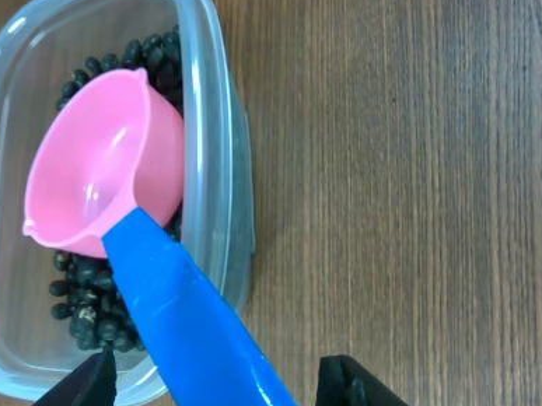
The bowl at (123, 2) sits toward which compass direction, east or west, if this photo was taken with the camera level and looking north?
West

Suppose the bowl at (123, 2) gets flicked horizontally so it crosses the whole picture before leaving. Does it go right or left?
Right

